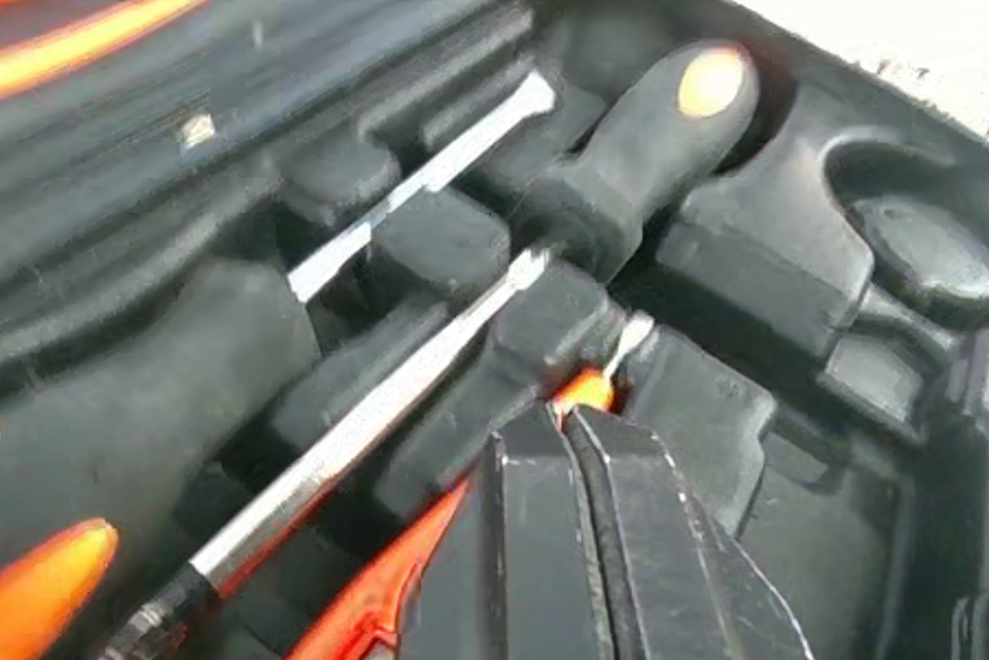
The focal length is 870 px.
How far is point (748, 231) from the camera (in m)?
0.16
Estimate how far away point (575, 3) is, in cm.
20.0
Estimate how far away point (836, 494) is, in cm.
14.6
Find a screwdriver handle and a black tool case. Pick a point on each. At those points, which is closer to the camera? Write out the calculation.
Screwdriver handle: pixel (689, 108), depth ≈ 17.2 cm
Black tool case: pixel (869, 492), depth ≈ 14.8 cm
Compare the depths: 14.8 < 17.2
Closer: black tool case
